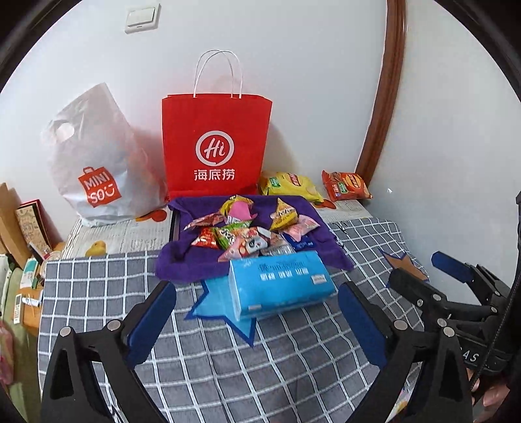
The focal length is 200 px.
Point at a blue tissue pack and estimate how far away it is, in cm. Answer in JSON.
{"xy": [266, 285], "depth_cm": 27.8}
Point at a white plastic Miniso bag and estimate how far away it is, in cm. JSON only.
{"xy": [98, 165], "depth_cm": 29.1}
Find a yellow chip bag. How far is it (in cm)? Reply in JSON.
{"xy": [272, 184], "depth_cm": 53.4}
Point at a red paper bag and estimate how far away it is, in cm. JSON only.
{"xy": [214, 135], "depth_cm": 38.6}
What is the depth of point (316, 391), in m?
0.203
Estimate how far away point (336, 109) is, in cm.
54.5
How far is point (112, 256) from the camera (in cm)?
31.3
